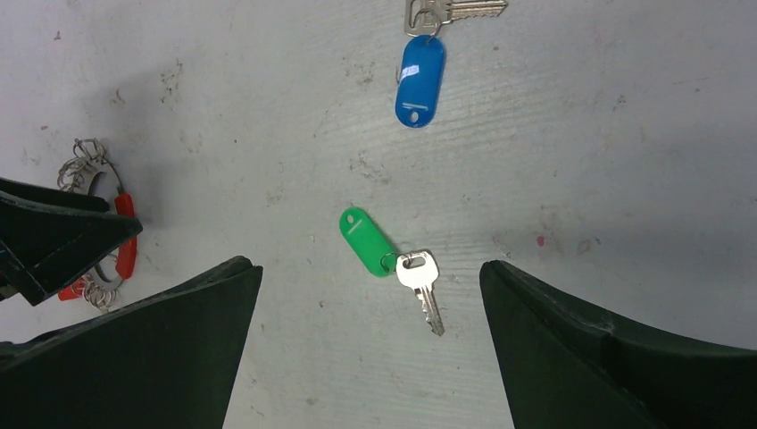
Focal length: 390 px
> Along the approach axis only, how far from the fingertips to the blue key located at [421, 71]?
About 111 millimeters
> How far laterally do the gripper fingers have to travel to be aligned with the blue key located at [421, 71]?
Right by 28 millimeters
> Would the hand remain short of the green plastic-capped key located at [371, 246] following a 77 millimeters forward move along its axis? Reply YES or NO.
NO
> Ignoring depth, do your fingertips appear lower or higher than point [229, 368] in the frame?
Higher
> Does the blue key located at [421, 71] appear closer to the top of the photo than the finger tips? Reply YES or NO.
YES
